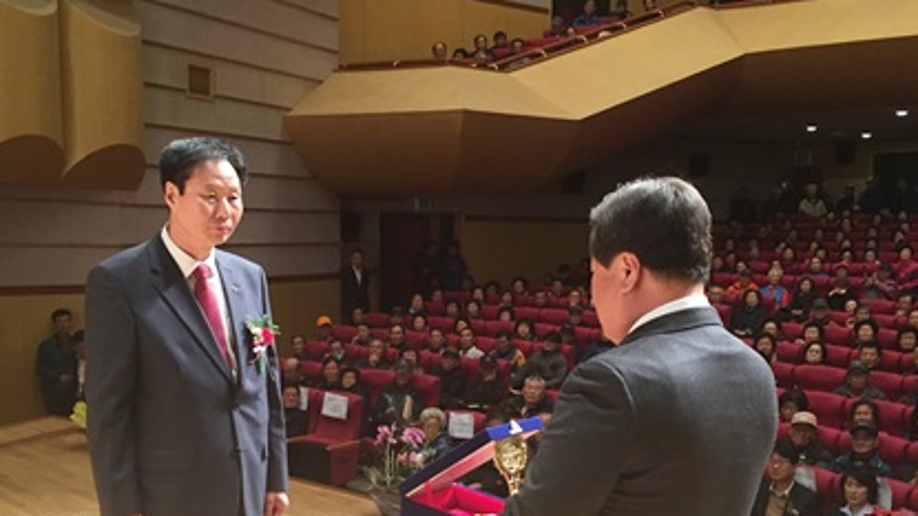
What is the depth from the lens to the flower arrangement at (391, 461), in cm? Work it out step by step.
Opposite edges: (392, 424), (392, 489)
Actual size across the line of sight ≈ 28.3 cm
Apparent size = 489 − 424 = 65 px
Focal length ≈ 1030 px
Distance from the camera = focal length × actual size / apparent size = 1030 × 28.3 / 65 = 448.4 cm
